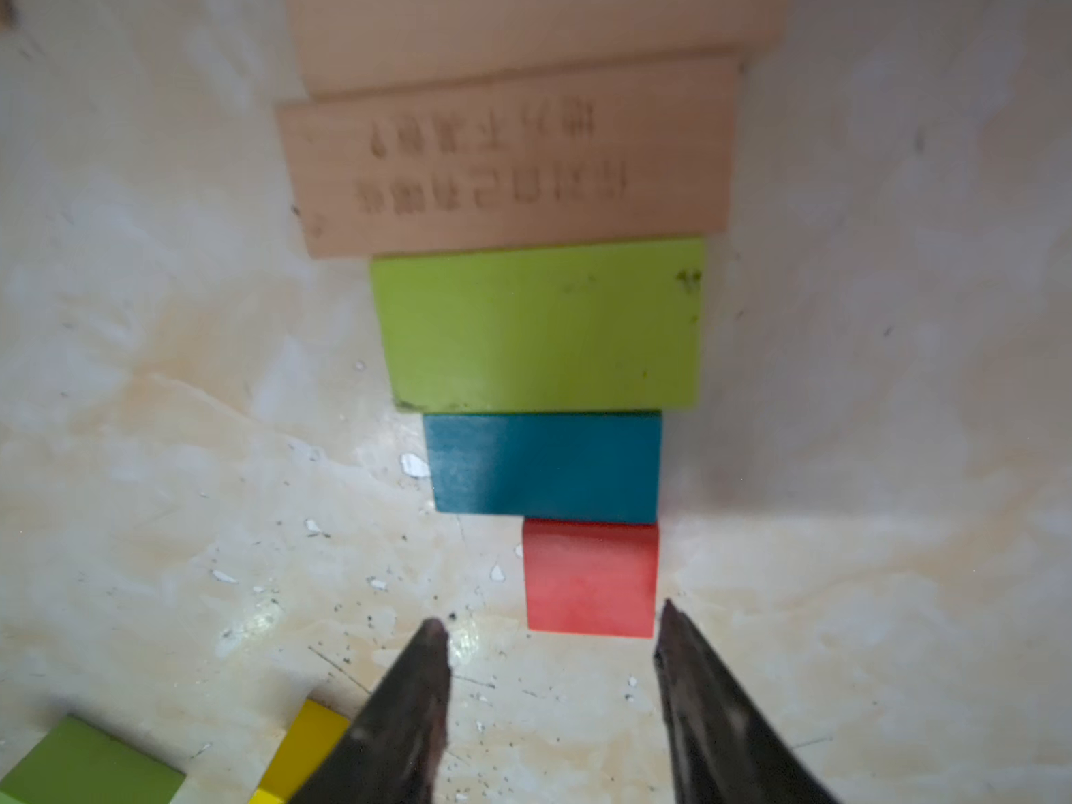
How far away does the red block sit from the point where this was shot, in centimetres? No need to be exact.

approx. 11 centimetres

Jaw opening for the red block, in centimetres? No need to be exact.

approx. 3 centimetres

